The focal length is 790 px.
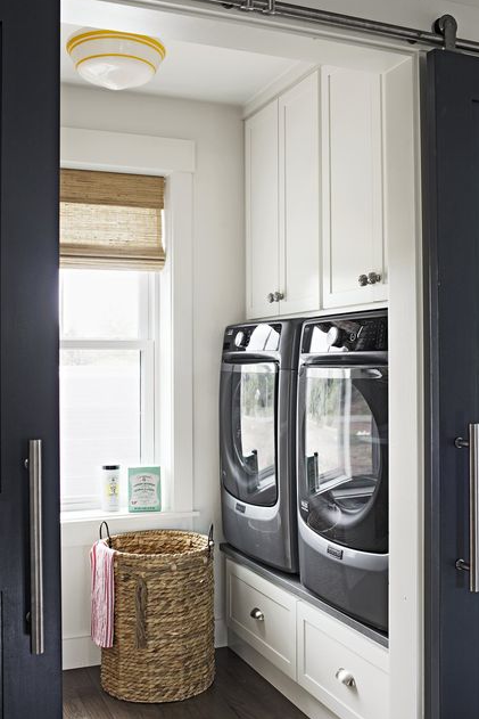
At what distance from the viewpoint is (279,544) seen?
305cm

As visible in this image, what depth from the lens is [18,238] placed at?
1537mm

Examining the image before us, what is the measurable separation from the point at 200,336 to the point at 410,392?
1.80 metres

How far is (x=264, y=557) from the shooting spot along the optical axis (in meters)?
3.18

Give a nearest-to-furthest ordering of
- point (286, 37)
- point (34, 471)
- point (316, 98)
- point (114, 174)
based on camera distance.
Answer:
point (34, 471), point (286, 37), point (316, 98), point (114, 174)

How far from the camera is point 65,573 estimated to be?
340cm

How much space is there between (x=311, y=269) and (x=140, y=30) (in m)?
1.39

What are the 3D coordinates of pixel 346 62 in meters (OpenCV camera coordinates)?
(0.27, -0.76, 2.02)

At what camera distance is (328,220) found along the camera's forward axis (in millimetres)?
2878

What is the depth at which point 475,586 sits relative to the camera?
1908mm

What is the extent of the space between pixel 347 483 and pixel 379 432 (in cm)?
27

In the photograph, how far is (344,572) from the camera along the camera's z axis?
254 cm

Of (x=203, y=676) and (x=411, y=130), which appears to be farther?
(x=203, y=676)

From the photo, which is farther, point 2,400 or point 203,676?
point 203,676

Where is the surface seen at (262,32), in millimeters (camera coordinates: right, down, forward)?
(53, -754, 1815)

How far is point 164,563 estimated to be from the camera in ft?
10.1

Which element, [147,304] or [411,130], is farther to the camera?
[147,304]

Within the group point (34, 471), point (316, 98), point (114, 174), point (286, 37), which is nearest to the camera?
point (34, 471)

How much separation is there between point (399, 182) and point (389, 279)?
0.25 metres

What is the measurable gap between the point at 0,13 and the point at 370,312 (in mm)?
1396

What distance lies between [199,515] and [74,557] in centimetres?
59

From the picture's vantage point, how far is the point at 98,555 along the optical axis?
3221 mm

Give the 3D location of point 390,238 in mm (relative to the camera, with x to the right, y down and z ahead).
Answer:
(399, -318, 2076)
